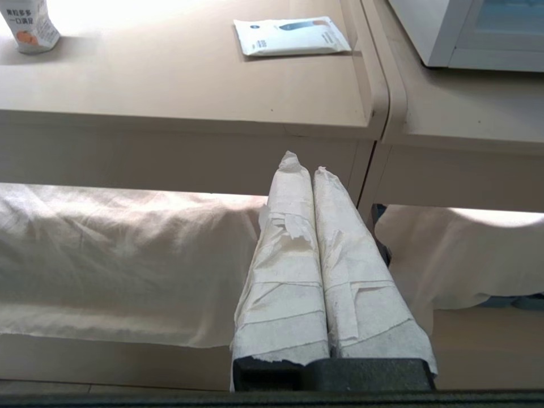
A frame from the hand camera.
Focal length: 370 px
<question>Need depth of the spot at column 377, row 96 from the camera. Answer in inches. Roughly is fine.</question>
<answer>Its depth is about 12 in.</answer>
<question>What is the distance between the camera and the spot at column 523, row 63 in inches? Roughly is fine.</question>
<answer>About 14 in from the camera.</answer>
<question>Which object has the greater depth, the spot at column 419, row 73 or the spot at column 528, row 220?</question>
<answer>The spot at column 528, row 220 sits farther back.</answer>
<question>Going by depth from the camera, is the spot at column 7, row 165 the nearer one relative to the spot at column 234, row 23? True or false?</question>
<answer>True.</answer>
